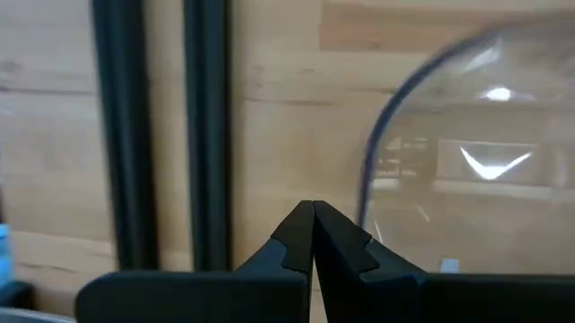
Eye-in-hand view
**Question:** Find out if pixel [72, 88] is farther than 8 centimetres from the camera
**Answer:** Yes

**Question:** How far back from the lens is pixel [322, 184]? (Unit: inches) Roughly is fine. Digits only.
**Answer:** 7

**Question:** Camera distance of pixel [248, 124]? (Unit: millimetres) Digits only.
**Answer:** 178

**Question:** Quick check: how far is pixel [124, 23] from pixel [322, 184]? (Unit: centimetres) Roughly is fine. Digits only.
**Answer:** 15

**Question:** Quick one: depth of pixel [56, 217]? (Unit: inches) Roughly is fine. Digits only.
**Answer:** 8

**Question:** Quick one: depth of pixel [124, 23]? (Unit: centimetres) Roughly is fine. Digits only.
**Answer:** 16

